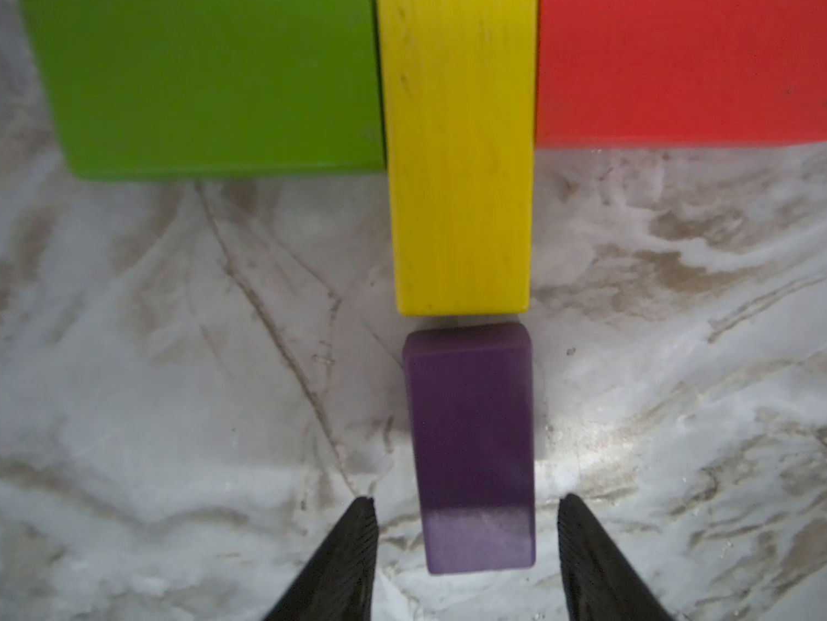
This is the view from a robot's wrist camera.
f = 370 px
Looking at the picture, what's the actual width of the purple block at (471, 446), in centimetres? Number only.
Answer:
2.9
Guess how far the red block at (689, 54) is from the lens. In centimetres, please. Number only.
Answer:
6.8
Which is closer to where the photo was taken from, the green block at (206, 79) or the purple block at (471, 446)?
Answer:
green block
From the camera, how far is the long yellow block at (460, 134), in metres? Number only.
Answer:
0.070
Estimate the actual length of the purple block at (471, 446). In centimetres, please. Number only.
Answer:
6.2
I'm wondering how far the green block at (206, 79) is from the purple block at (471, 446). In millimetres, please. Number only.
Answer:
88
